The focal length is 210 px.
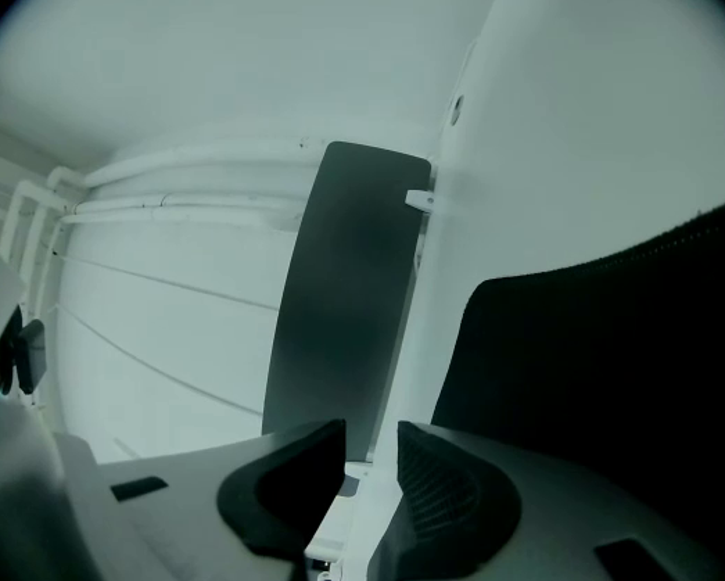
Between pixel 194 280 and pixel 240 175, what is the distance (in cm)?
50.4

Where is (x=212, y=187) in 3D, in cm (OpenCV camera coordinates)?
(-68.8, -48.9, 82.6)

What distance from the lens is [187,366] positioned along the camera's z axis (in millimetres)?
762

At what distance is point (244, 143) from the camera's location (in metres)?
0.76

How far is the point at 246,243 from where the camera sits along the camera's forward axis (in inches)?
31.96

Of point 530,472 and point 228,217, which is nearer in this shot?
point 530,472

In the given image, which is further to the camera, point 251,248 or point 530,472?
point 251,248

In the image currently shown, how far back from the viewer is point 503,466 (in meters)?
0.04

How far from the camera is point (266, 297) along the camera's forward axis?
2.578 ft

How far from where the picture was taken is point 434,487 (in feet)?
0.21

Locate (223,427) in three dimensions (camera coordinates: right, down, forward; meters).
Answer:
(-0.634, 0.593, 0.723)

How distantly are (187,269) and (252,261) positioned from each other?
1.204 feet

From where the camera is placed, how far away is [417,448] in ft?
0.27

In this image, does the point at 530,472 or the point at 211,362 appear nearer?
the point at 530,472

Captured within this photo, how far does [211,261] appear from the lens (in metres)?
0.82

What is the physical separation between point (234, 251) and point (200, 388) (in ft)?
2.07

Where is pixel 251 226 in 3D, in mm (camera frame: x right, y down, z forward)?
(-457, -271, 811)

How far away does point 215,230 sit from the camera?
818 mm

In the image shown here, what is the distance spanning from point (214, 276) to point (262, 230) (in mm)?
294

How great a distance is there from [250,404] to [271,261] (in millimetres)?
589

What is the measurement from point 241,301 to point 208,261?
0.861 ft
